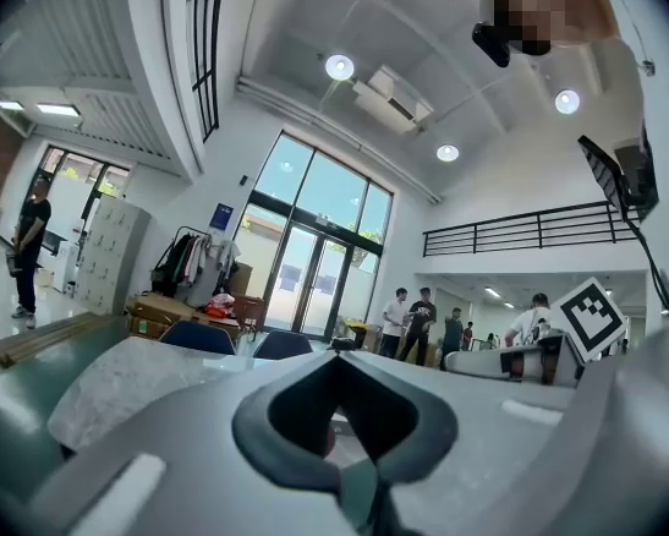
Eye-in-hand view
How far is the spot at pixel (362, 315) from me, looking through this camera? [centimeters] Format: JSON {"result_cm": 429.9}
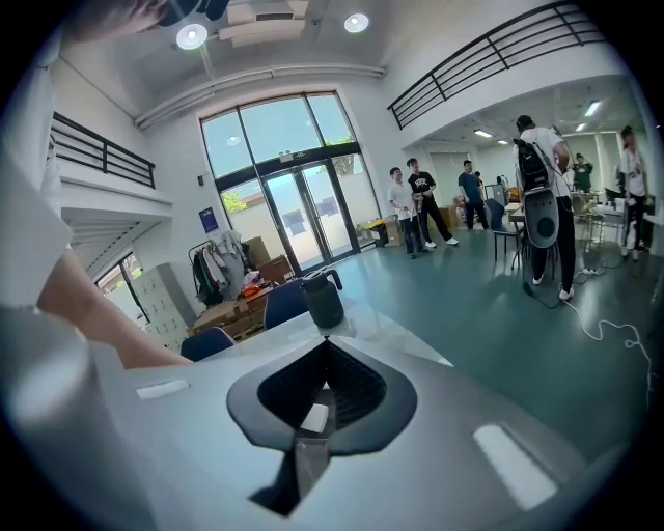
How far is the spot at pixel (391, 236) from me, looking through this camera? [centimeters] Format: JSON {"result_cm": 327.0}
